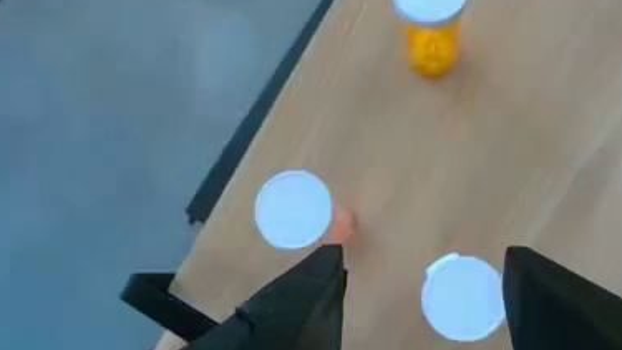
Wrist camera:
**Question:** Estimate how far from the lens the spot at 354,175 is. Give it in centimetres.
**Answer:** 23 centimetres

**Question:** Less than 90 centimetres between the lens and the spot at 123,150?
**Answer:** no

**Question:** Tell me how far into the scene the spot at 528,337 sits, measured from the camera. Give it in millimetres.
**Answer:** 88 millimetres

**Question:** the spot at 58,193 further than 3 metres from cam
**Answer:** no

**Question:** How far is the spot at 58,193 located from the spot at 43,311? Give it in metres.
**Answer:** 0.29 metres

